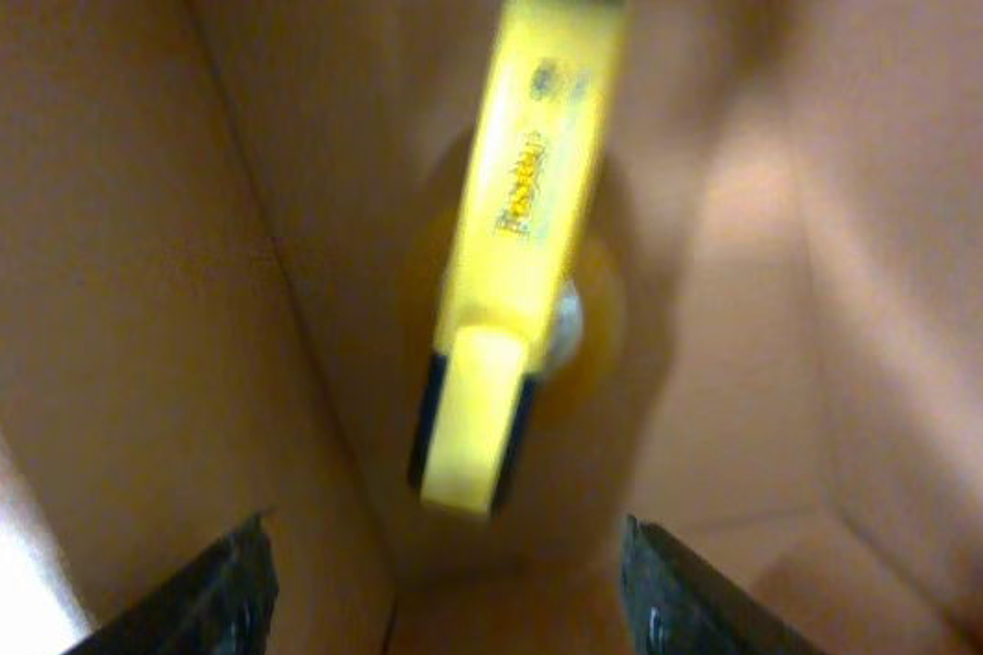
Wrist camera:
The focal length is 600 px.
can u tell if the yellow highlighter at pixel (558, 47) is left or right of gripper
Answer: Right
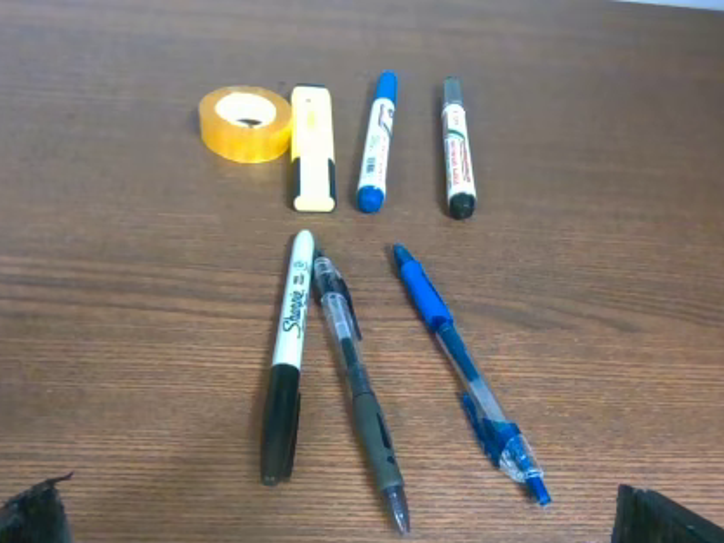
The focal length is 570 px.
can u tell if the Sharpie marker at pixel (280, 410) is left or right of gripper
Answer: Left
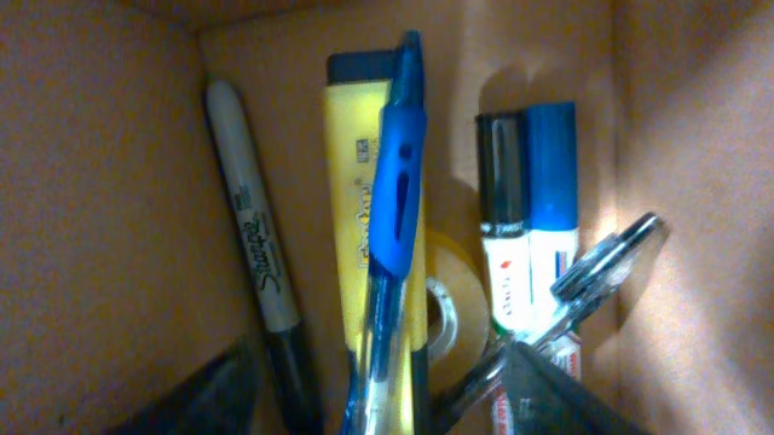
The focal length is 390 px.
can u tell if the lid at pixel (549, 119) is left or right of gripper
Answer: Right
